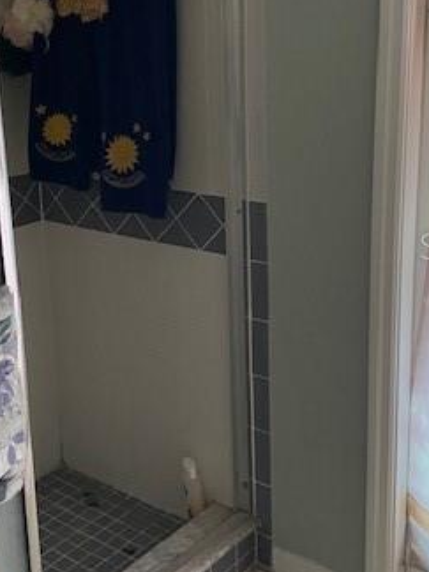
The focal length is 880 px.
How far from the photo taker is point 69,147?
2.23 metres

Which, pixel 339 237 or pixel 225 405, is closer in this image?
pixel 339 237

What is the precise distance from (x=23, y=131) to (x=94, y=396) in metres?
0.79

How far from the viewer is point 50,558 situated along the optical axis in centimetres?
228

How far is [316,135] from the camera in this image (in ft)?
6.04

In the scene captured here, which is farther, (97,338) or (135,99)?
(97,338)

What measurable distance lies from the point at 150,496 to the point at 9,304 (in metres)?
1.23

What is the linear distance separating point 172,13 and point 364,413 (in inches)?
39.5

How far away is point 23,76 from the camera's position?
7.70 ft

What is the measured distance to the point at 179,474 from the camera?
2419mm

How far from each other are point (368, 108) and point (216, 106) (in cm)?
42

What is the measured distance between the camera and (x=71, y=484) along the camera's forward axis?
2.62 m

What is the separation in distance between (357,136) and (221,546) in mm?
1036

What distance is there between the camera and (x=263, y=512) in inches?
87.5

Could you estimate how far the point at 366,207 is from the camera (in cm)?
181

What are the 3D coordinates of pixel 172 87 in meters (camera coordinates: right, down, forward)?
(-0.10, -0.47, 2.06)

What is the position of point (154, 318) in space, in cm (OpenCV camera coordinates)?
(-16, 9, 233)

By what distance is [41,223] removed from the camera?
8.17 feet

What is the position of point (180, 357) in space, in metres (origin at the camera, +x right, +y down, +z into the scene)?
(-0.09, 0.19, 2.31)

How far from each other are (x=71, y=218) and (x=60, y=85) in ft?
1.30

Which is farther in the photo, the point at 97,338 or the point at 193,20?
the point at 97,338
